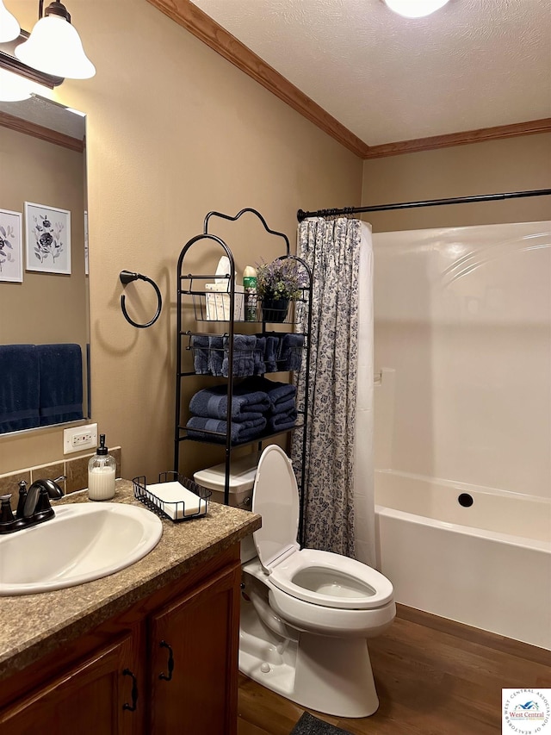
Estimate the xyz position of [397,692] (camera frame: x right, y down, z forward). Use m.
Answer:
(0.47, 1.26, 2.07)

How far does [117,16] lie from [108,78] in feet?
0.71

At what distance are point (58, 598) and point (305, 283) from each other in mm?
1998

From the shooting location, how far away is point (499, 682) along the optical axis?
6.97ft

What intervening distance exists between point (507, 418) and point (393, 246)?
1286 mm

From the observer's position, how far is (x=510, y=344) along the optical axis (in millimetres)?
3172

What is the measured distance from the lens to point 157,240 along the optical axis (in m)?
2.00

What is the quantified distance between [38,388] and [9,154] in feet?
2.19

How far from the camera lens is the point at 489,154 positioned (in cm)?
325

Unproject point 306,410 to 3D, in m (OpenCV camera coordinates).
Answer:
(0.16, 0.22, 2.70)

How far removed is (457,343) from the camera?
10.9ft

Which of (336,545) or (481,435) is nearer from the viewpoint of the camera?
(336,545)

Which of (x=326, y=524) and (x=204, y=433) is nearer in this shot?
(x=204, y=433)

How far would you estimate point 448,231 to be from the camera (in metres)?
3.28

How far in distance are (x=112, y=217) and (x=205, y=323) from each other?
625 mm

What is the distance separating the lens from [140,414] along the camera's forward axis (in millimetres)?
1973

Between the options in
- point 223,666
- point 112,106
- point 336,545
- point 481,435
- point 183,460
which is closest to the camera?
point 223,666

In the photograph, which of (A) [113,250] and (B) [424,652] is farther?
(B) [424,652]

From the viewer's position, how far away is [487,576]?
2.49 m

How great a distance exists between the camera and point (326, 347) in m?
2.73

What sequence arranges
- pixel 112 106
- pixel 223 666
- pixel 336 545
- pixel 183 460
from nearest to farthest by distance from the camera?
1. pixel 223 666
2. pixel 112 106
3. pixel 183 460
4. pixel 336 545

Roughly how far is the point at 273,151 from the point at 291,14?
0.67 m

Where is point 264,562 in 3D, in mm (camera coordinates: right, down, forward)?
(-43, 769, 2102)
